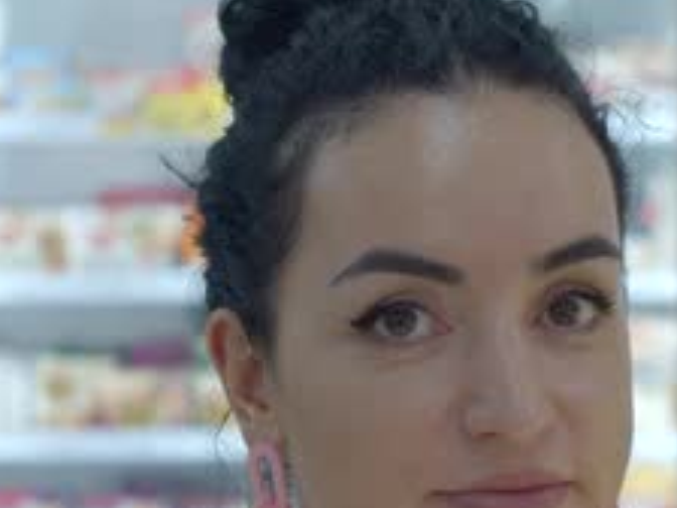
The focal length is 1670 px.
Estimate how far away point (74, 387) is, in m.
3.496
